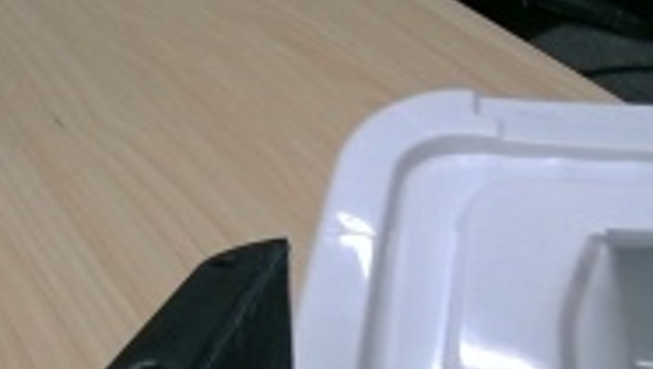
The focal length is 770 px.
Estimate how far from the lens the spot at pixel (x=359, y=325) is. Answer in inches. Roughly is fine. 7 in
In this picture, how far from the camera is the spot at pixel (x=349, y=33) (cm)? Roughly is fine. 50 cm
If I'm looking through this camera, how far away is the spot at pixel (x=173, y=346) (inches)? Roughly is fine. 3 in
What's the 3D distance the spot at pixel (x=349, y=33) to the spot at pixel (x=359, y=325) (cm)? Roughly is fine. 35 cm
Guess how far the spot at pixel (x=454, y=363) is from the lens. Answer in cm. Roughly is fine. 17 cm
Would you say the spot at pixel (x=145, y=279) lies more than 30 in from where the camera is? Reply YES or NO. NO
